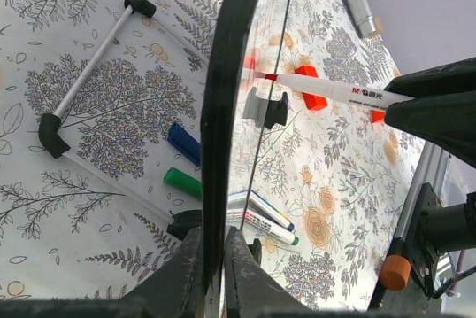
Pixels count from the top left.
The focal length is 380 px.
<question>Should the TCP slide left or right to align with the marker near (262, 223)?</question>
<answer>right</answer>
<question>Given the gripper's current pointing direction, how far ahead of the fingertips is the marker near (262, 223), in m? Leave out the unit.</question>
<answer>0.099</answer>
